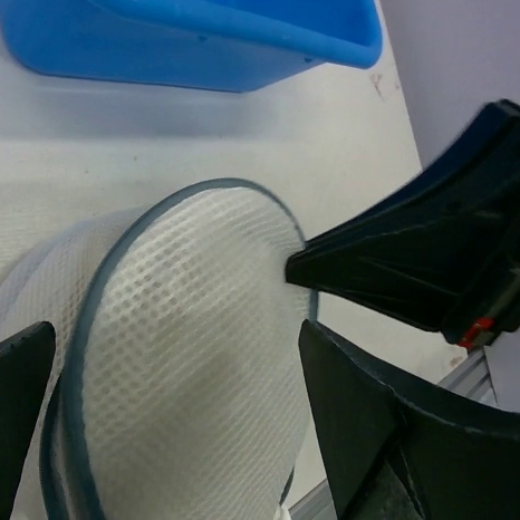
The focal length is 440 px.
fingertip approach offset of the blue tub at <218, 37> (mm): 168
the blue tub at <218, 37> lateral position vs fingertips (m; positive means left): -0.015
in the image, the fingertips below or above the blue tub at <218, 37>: below
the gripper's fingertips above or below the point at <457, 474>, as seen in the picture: above
